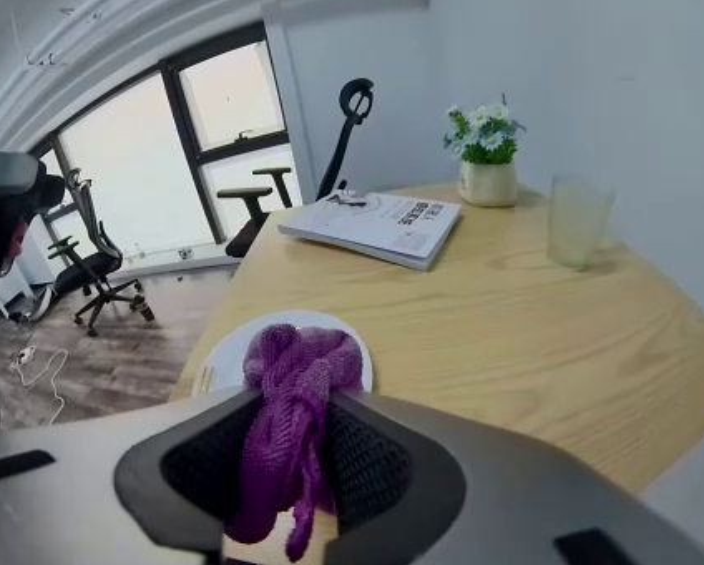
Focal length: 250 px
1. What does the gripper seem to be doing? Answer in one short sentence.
It seems to be picking up or putting down a purple cloth at a white plate.
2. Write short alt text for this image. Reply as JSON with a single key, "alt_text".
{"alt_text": "A gripper holds a purple cloth above a white plate on a wooden table, with a book, a potted plant and a cup nearby."}
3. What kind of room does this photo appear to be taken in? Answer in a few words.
An office
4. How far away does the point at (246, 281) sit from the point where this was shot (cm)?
It's 33.7 centimetres away.
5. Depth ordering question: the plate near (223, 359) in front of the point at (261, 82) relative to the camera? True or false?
true
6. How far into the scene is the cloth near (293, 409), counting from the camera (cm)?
Roughly 8.6 centimetres from the viewpoint.
